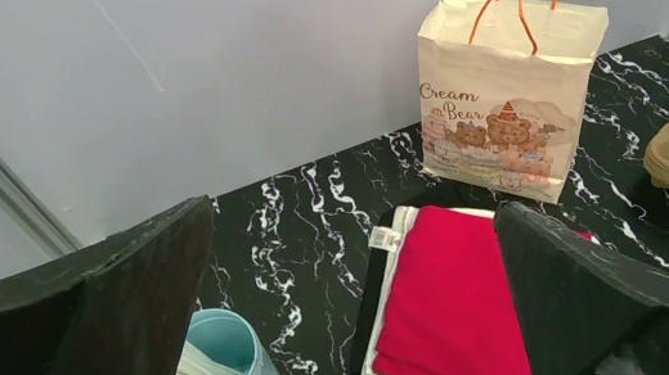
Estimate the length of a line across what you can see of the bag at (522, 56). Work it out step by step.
True size ≈ 20.2 cm
Opposite edges: (421, 30), (588, 73)
Size in pixels = sqrt((588 - 421)^2 + (73 - 30)^2) = 172 px
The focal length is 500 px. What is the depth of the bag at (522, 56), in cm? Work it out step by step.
Depth = focal length * true size / size in pixels = 500 * 20.2 / 172 = 58.7 cm
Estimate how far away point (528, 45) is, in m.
0.584
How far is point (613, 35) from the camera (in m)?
0.964
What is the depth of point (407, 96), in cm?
85.9
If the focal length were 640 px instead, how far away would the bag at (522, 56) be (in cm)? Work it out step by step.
Depth = focal length * true size / size in pixels = 640 * 20.2 / 172 = 75.2 cm
